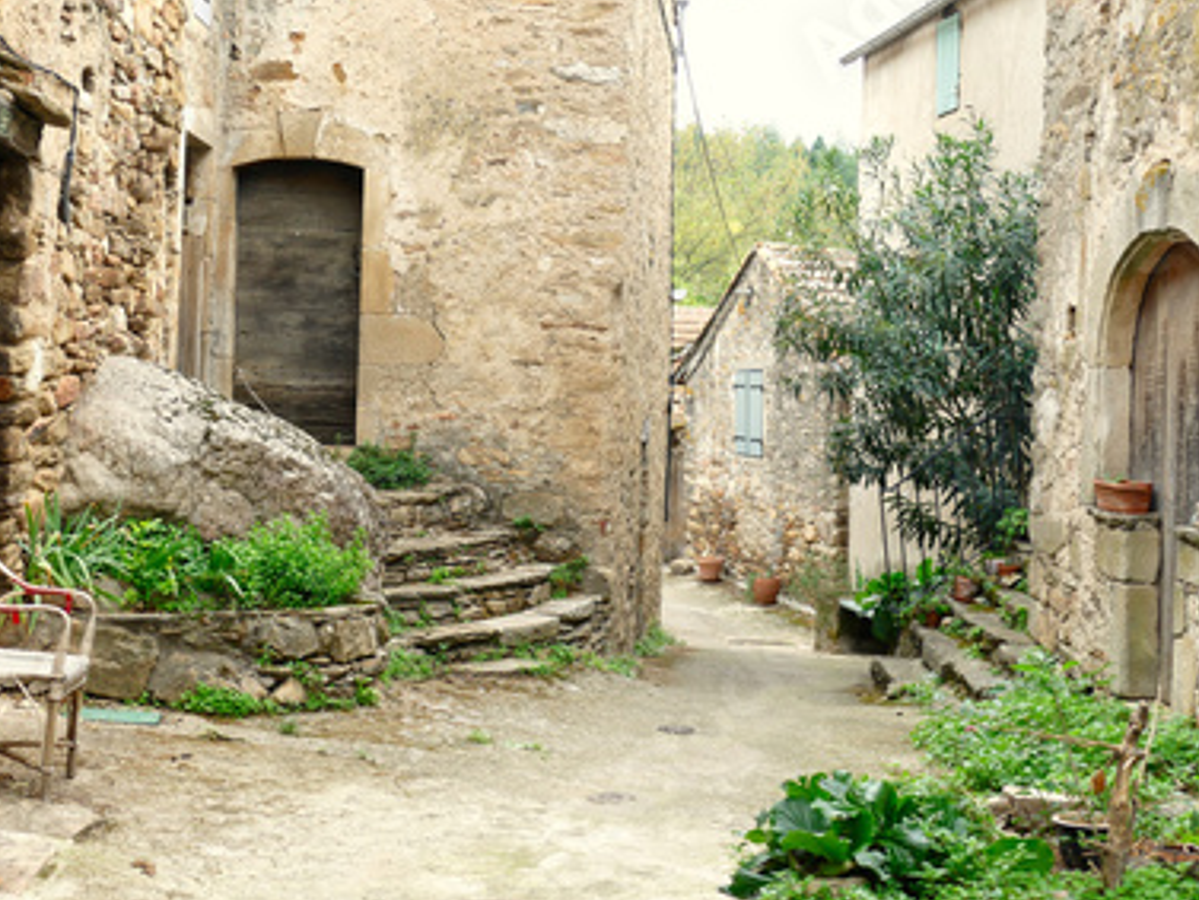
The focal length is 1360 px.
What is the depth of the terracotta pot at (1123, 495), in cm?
594.5
